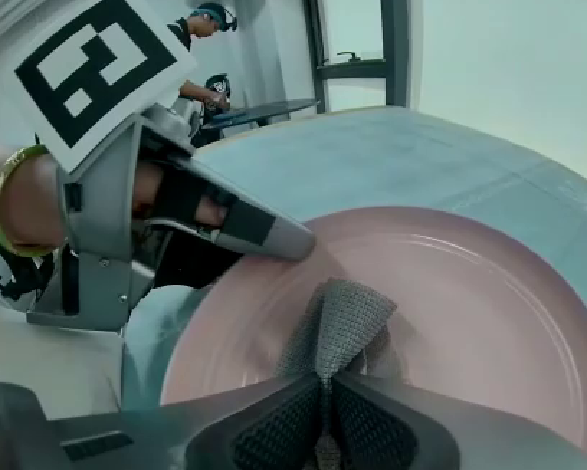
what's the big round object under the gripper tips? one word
plate
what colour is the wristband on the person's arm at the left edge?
yellow-green
Say which is nearer to the lens: pixel (370, 280) or the cloth @ (337, 319).
The cloth @ (337, 319)
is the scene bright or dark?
bright, evenly lit
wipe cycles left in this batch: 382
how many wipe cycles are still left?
382 wipe cycles
What's the camera depth reading for pixel (274, 400)? A rough figure will do.
7 cm
How far is pixel (275, 191) beyond pixel (456, 239) as seen from the camera? A rough figure will do.
16 cm
